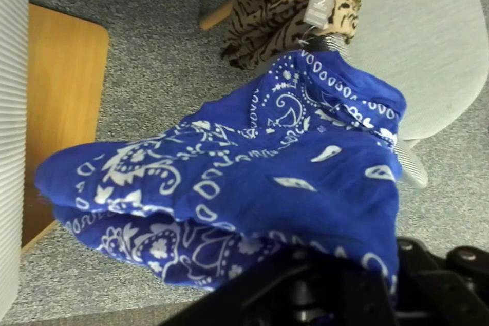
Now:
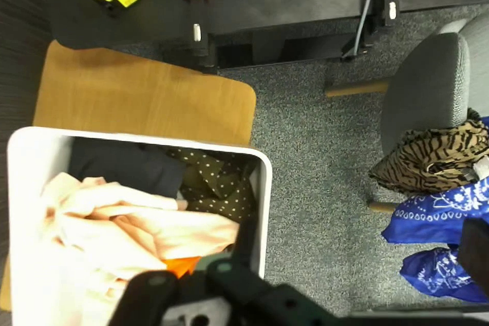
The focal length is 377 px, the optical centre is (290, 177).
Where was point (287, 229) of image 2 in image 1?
hidden
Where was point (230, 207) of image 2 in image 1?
out of view
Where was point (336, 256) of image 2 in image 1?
hidden
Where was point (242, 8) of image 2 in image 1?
out of view
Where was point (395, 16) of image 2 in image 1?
out of view
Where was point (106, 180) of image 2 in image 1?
out of view
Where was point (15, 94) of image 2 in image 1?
out of view
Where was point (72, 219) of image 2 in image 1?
out of view
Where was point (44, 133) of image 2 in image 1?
out of view
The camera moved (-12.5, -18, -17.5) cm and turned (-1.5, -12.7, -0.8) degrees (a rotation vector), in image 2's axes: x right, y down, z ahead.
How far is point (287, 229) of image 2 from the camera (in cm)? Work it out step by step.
Match in image 1: hidden, so can't triangulate
Depth ≈ 132.9 cm
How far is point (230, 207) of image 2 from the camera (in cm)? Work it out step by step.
Match in image 1: out of view, so can't triangulate
Depth ≈ 52.8 cm
